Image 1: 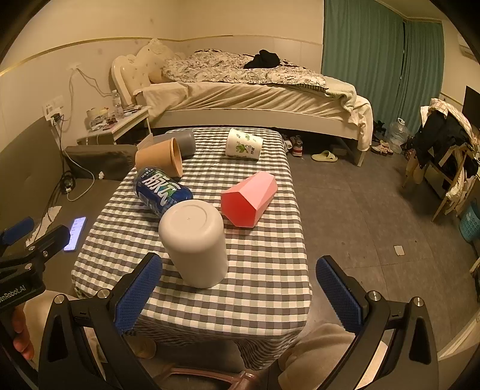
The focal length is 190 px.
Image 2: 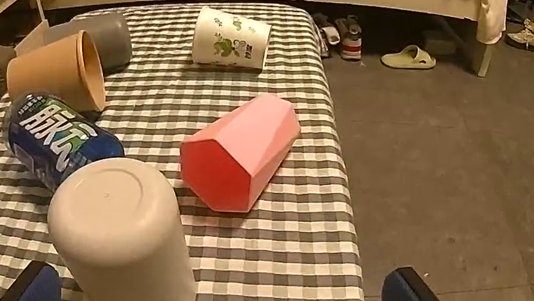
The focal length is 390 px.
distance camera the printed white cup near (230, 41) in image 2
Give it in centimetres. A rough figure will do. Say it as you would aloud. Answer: Forty-one centimetres.
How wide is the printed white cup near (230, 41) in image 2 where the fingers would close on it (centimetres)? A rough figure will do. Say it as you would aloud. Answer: Eight centimetres.
